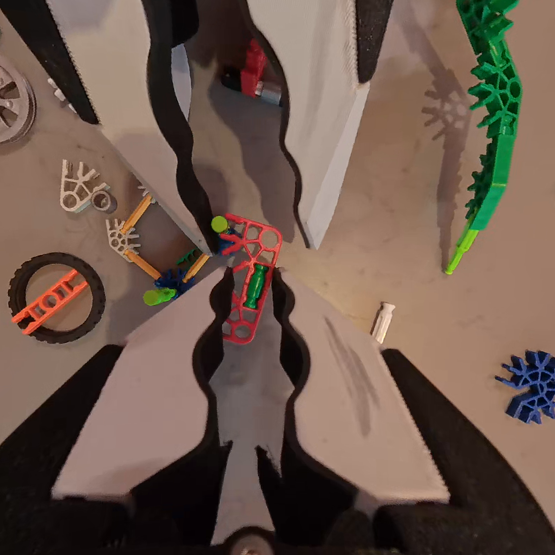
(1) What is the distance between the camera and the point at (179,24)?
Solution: 136 mm
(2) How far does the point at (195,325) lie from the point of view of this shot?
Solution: 100 mm
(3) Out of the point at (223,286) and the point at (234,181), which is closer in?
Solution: The point at (223,286)
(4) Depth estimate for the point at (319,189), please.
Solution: 127 mm
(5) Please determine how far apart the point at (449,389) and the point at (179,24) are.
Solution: 202 mm
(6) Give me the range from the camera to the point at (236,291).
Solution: 179 mm
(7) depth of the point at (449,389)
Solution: 204 mm
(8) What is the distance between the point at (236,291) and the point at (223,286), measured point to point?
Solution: 54 mm
